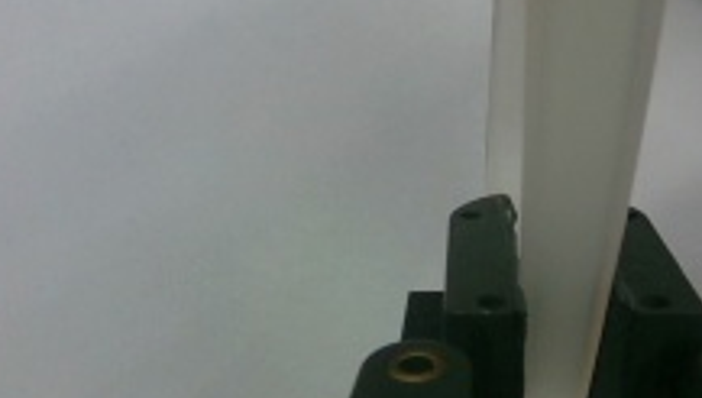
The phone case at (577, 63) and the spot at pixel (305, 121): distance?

17.5 cm

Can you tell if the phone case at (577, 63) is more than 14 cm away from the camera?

No

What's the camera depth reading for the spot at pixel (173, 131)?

23.3 cm

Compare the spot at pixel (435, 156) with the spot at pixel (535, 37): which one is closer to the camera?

The spot at pixel (535, 37)

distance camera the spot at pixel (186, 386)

18.0 cm

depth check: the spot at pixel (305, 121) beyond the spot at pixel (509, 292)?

Yes

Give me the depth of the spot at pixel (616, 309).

7.8 cm

